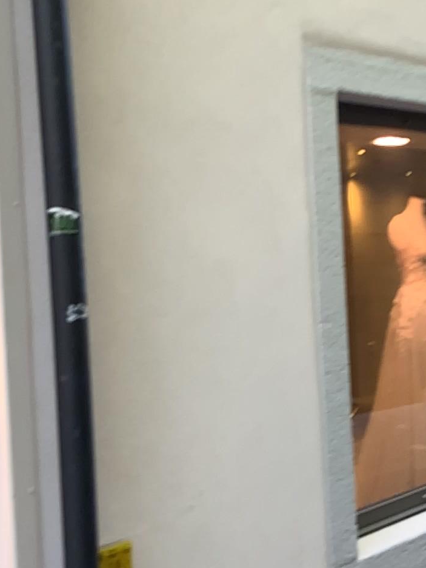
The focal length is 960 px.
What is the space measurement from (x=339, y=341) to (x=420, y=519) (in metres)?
0.98

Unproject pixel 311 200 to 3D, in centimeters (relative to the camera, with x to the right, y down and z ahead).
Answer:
(34, -29, 330)

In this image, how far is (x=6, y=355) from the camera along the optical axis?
8.21ft

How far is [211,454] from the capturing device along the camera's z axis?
2.96 metres

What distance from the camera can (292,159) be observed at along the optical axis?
3.24m

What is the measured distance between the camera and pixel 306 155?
329 centimetres

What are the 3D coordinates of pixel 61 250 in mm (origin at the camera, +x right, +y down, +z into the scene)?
(-378, -84, 2451)

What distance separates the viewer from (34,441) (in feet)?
8.21

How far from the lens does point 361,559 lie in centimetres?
349

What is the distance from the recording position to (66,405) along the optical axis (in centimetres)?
249

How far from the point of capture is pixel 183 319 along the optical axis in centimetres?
288

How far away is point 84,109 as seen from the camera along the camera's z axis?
8.71 ft

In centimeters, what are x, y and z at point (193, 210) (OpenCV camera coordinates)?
(-6, -22, 290)
